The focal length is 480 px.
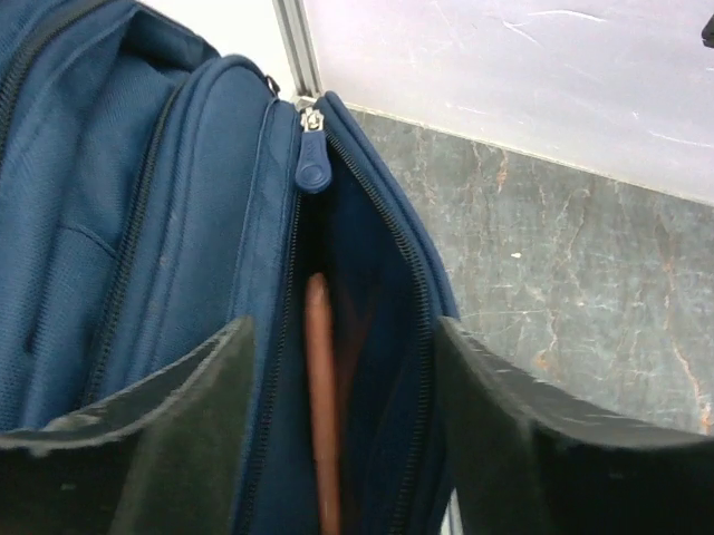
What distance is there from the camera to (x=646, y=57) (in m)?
0.502

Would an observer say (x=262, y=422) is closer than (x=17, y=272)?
No

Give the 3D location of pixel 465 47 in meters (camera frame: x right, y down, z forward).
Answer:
(0.134, -0.271, 0.592)

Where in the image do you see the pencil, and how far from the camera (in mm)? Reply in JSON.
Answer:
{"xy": [320, 412], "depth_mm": 163}

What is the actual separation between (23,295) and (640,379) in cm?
51.1

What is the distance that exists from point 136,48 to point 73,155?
6.3cm

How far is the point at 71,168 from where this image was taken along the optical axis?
4.77 inches

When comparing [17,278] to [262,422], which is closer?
[17,278]

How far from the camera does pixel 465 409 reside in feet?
0.344

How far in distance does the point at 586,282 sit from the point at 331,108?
1.383 feet

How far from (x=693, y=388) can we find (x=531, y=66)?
388 millimetres

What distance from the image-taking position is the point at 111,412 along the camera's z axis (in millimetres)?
77

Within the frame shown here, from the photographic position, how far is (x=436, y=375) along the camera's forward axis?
137 mm

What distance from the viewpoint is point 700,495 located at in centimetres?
4.0

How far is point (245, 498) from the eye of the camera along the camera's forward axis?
0.419 ft

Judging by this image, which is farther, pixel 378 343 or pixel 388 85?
pixel 388 85

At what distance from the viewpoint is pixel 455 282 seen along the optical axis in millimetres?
539

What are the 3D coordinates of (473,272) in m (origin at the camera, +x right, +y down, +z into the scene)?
(0.131, 0.006, 0.544)
